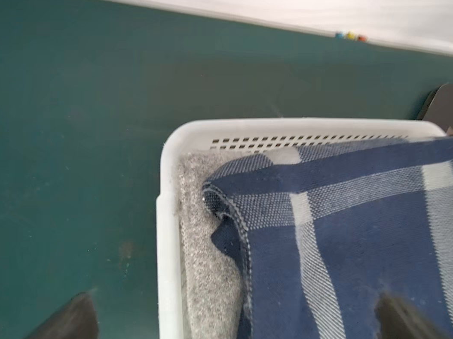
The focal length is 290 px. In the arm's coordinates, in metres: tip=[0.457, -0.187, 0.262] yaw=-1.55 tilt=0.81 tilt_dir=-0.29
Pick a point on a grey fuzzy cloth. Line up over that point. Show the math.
Grey fuzzy cloth: at (212, 275)
Going straight down, the gripper lands at: (186, 275)
Offset right in the picture ≈ 0.018 m
Offset up in the picture ≈ 0.001 m
Picture right, in the arm's axes = (cos(yaw), sin(yaw)) = (cos(-1.55), sin(-1.55)) = (0.021, -1.000)
Picture up, in the arm's axes = (-sin(yaw), cos(yaw)) = (1.000, 0.021)
Move = offset right × picture right + offset up × picture up = 0.018 × (0.021, -1.000) + 0.001 × (1.000, 0.021) = (0.001, -0.018) m
Goal = tip + move = (0.457, -0.187) + (0.001, -0.018) = (0.458, -0.205) m
Length of the move = √(0.001² + (-0.018)²) = 0.018 m
Lined up before the move (within 0.02 m)? 0.018 < 0.02, so yes
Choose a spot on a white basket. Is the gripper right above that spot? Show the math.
White basket: at (252, 135)
Going straight down, the gripper lands at: (186, 275)
Offset right in the picture ≈ 0.062 m
Offset up in the picture ≈ 0.118 m
Picture right, in the arm's axes = (cos(yaw), sin(yaw)) = (cos(-1.55), sin(-1.55)) = (0.021, -1.000)
Picture up, in the arm's axes = (-sin(yaw), cos(yaw)) = (1.000, 0.021)
Move = offset right × picture right + offset up × picture up = 0.062 × (0.021, -1.000) + 0.118 × (1.000, 0.021) = (0.119, -0.060) m
Goal = tip + move = (0.457, -0.187) + (0.119, -0.060) = (0.576, -0.247) m
Length of the move = √(0.119² + (-0.060)²) = 0.133 m
Lined up (within 0.02 m)? 0.133 ≥ 0.02, so no
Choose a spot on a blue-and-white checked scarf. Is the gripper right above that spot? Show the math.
Blue-and-white checked scarf: at (353, 221)
Going straight down, the gripper lands at: (186, 275)
Offset right in the picture ≈ 0.125 m
Offset up in the picture ≈ 0.036 m
Picture right, in the arm's axes = (cos(yaw), sin(yaw)) = (cos(-1.55), sin(-1.55)) = (0.021, -1.000)
Picture up, in the arm's axes = (-sin(yaw), cos(yaw)) = (1.000, 0.021)
Move = offset right × picture right + offset up × picture up = 0.125 × (0.021, -1.000) + 0.036 × (1.000, 0.021) = (0.039, -0.124) m
Goal = tip + move = (0.457, -0.187) + (0.039, -0.124) = (0.496, -0.311) m
Length of the move = √(0.039² + (-0.124)²) = 0.130 m
Lined up (within 0.02 m)? 0.130 ≥ 0.02, so no
